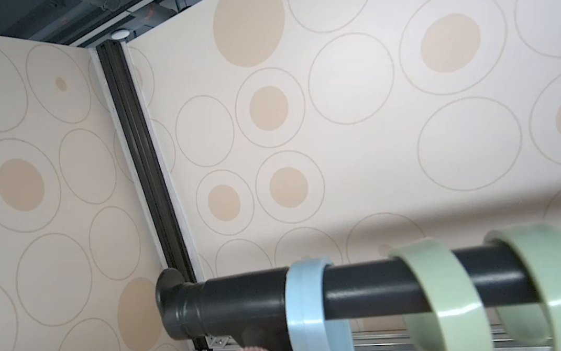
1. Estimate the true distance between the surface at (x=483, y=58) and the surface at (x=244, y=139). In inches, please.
11.6 in
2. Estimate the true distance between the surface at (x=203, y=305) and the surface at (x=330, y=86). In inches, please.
15.4 in
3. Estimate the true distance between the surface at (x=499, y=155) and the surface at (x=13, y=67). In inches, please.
22.7 in
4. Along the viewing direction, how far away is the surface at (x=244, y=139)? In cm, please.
52.7 cm
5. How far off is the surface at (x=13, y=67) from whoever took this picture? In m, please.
0.377 m
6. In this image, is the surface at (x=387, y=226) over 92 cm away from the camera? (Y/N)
N
